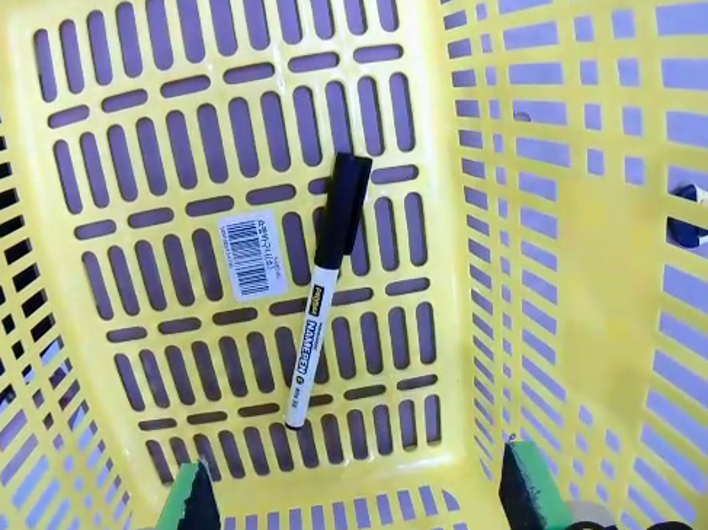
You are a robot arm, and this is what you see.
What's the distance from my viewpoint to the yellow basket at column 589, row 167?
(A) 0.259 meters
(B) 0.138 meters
B
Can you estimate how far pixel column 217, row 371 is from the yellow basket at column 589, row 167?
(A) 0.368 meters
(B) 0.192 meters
B
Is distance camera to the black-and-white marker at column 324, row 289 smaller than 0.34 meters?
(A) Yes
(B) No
A
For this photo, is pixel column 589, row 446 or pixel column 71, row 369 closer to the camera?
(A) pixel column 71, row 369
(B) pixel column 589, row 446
B
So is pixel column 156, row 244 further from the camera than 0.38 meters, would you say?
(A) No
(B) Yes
A
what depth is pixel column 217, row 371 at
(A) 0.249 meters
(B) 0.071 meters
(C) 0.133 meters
A
